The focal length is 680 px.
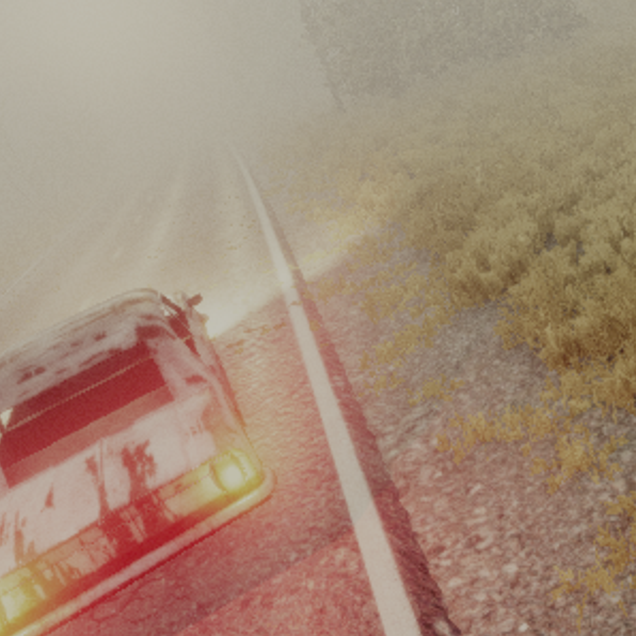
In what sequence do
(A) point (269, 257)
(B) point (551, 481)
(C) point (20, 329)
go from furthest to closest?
1. (C) point (20, 329)
2. (A) point (269, 257)
3. (B) point (551, 481)

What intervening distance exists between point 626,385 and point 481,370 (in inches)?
57.9

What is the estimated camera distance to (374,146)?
61.6 ft

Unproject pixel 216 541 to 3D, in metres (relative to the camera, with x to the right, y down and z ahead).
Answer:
(-0.64, 1.52, 5.02)

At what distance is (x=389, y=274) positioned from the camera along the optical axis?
8.88 metres

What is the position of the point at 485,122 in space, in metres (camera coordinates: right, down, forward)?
(3.97, -4.62, 15.43)

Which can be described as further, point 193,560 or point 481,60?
point 481,60

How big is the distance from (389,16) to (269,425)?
22.4m

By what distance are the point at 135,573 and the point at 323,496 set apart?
1322mm

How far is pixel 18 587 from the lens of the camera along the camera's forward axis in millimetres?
4094

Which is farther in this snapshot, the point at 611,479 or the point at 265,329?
the point at 265,329

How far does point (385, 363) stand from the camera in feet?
22.0

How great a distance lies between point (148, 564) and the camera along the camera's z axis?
4147 mm

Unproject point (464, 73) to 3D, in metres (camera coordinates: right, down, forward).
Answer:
(5.57, -9.27, 24.85)

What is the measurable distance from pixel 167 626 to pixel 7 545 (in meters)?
1.01

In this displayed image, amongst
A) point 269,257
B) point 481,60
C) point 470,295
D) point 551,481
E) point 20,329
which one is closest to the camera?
point 551,481

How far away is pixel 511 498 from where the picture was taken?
13.9 ft

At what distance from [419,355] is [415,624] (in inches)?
129

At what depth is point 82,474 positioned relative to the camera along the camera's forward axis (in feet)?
14.9

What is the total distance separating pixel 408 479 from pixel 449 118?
614 inches

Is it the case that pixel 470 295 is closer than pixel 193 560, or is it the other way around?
pixel 193 560

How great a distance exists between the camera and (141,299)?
5759mm
